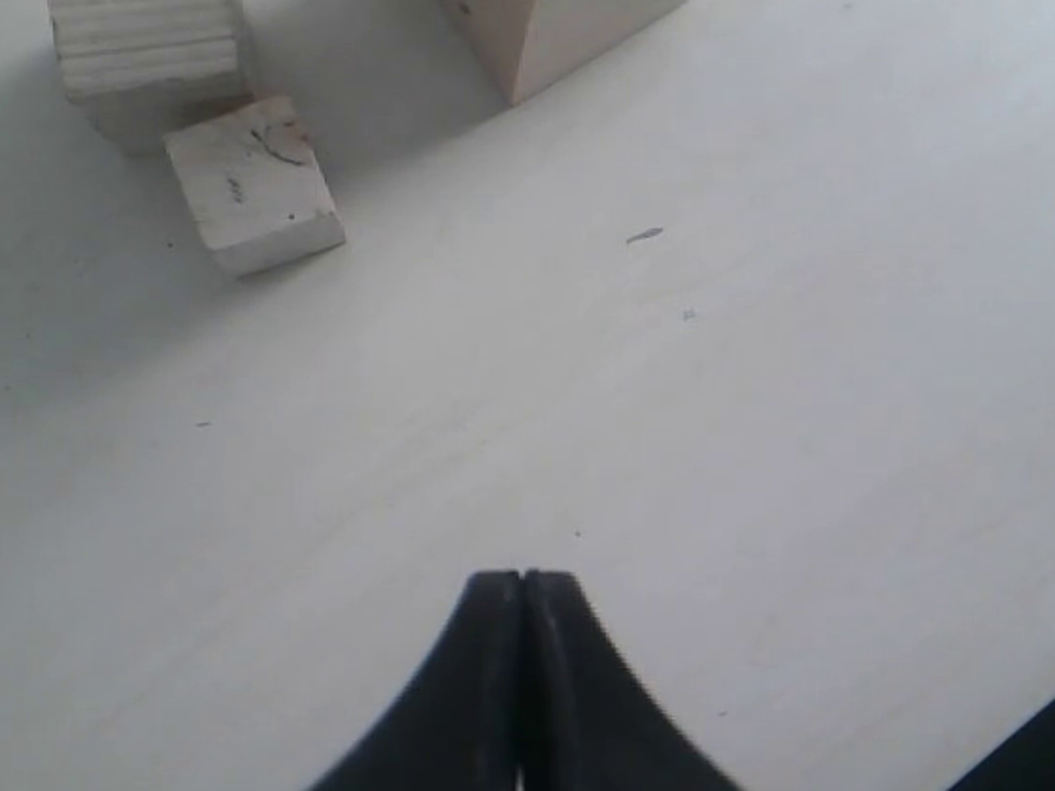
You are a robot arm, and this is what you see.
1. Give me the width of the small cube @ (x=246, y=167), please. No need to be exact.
4 centimetres
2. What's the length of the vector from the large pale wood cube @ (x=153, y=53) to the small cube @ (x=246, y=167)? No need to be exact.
4 centimetres
